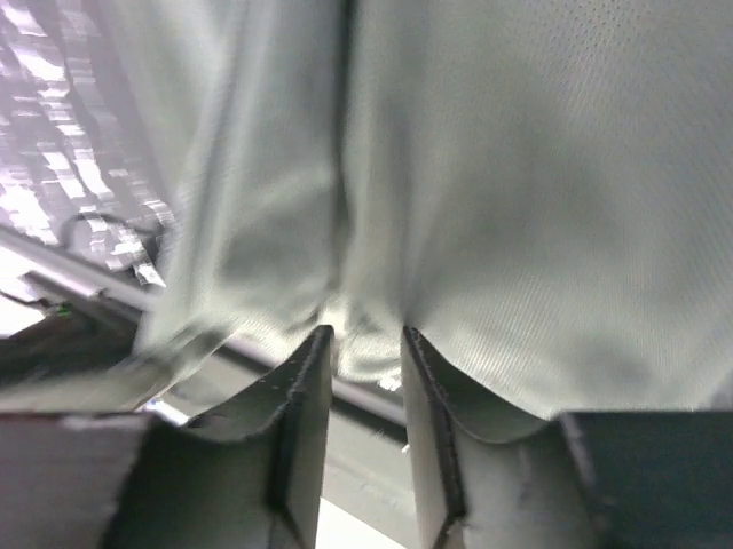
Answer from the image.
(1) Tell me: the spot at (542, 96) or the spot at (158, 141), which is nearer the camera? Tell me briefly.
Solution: That's the spot at (542, 96).
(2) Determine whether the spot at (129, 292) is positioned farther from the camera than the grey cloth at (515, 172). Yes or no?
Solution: yes
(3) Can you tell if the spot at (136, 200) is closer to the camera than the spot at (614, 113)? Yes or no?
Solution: no
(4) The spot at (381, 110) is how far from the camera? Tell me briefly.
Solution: Roughly 4.8 in.
